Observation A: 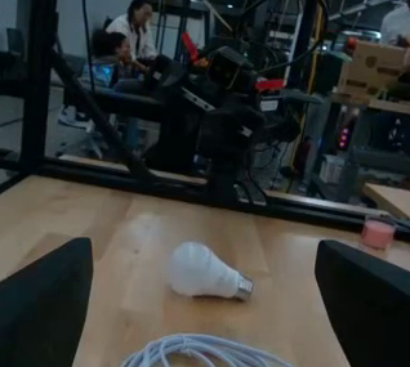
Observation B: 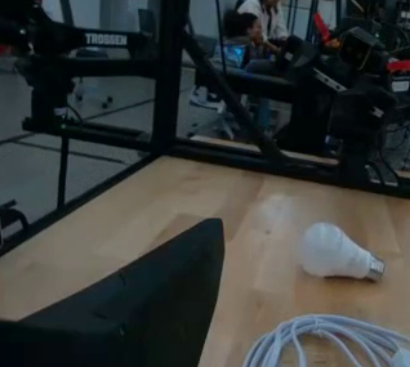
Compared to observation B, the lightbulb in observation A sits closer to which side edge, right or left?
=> Left
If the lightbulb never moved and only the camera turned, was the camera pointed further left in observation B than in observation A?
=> Yes
